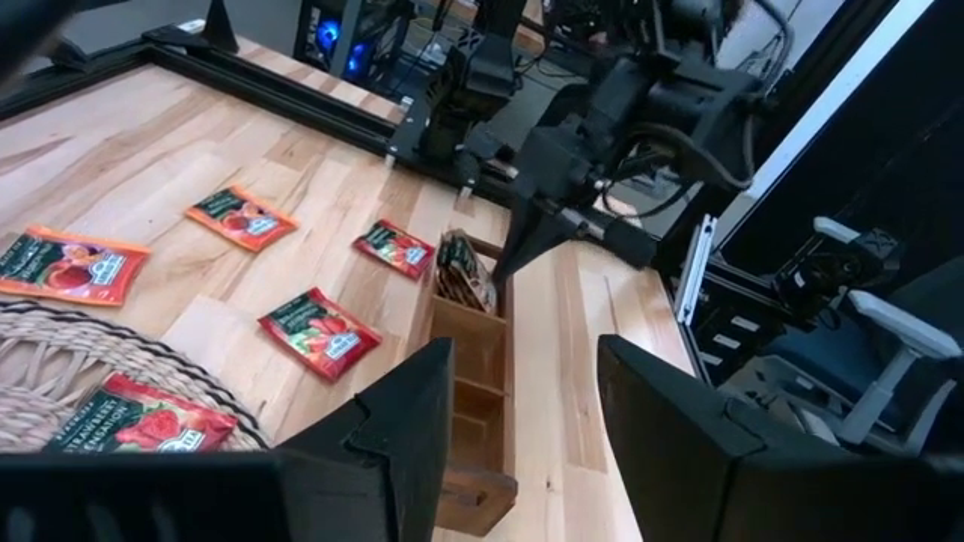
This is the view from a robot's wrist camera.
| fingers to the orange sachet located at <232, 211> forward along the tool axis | 13.5 inches |
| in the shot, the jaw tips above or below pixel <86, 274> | Below |
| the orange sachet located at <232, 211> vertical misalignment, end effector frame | Down 1.6 inches |
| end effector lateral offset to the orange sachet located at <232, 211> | Left 9.6 inches |
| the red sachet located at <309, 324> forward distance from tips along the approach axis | 10.0 inches |
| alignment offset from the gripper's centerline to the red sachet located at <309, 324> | Left 5.9 inches and down 4.4 inches |
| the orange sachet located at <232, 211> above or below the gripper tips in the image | Above |
